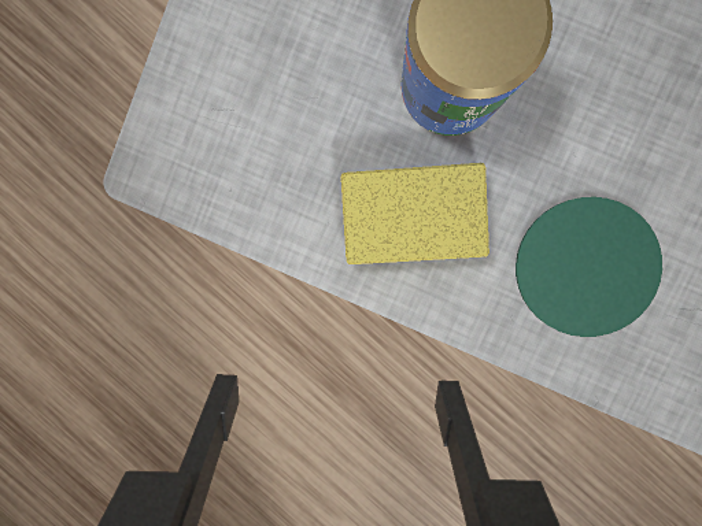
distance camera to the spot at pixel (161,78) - 36.6 cm.
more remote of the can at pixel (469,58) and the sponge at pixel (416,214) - The sponge.
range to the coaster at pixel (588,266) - 35.0 cm.
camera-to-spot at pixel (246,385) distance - 38.1 cm.
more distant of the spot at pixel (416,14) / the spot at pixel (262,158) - The spot at pixel (262,158).
